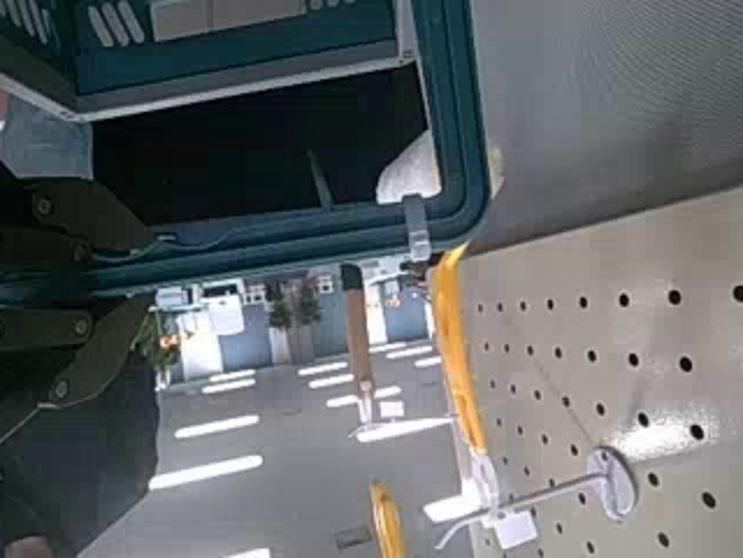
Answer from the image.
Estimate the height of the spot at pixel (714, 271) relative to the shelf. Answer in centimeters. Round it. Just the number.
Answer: 3
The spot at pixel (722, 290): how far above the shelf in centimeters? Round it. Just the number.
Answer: 3
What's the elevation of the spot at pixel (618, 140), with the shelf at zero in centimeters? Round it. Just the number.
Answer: 0
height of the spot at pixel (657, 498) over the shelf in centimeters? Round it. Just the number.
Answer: 3
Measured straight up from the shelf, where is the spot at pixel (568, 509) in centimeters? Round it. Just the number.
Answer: 3
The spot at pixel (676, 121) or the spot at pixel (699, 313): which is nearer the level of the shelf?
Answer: spot at pixel (676, 121)
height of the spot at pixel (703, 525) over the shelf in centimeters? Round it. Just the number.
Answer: 3
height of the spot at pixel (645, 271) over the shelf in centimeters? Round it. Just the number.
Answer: 3
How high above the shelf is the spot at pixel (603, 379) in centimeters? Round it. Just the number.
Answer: 3
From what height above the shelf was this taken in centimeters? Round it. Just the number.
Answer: 21
